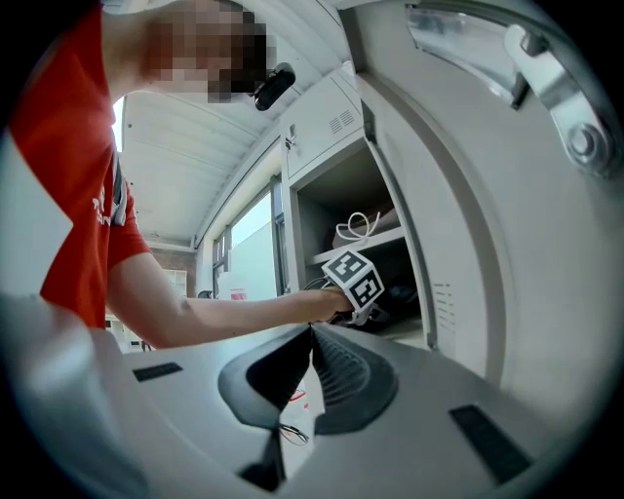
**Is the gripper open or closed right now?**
The gripper looks closed, with its fingertips meeting.

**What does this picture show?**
It shows a fisheye view over a gripper's dark fingers of a person in a red shirt reaching toward an open grey locker.

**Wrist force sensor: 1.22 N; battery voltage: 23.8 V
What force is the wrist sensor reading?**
The wrist force sensor reads 1.22 N.

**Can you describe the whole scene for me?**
A person in a red short-sleeved shirt, with their face blurred out, is reaching toward an open light grey locker with a shelf inside. Near their hand is a white cube with black marker patterns, and a loop of white cord sits by the shelf. Dark gripper fingers fill the lower middle of the view, with windows and a pale ceiling in the background.

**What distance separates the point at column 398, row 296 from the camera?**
about 1.0 feet

